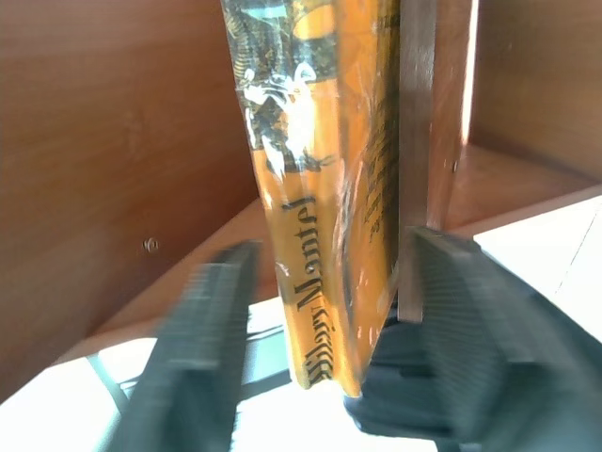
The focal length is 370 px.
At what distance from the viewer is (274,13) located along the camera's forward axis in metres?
0.071

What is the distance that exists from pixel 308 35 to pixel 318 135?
0.019 meters

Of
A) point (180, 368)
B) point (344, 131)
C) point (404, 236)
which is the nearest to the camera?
point (180, 368)

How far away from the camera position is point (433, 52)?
0.345ft

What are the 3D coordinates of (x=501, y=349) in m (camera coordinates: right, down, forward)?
(0.034, 0.020, 0.061)

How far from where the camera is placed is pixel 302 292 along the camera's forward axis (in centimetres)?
9.6

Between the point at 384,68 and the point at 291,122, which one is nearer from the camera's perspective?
the point at 291,122

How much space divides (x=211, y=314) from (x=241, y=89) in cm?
4.7

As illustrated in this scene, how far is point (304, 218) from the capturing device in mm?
86

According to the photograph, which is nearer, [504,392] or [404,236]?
[504,392]

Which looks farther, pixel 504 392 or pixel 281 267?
pixel 281 267

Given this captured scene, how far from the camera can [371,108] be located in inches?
3.70

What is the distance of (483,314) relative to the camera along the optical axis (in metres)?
0.067

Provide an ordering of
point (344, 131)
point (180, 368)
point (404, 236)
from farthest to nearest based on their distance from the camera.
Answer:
point (404, 236), point (344, 131), point (180, 368)

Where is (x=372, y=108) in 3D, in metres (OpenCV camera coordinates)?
(0.019, -0.031, 0.096)

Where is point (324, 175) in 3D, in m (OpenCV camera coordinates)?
(0.005, -0.011, 0.082)

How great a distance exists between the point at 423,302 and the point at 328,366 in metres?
0.035

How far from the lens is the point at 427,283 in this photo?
0.102m

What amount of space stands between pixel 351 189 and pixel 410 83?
0.044 metres

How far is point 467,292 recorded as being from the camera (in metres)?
0.072

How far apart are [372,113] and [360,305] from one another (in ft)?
0.180

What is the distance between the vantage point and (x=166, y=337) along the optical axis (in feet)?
0.217
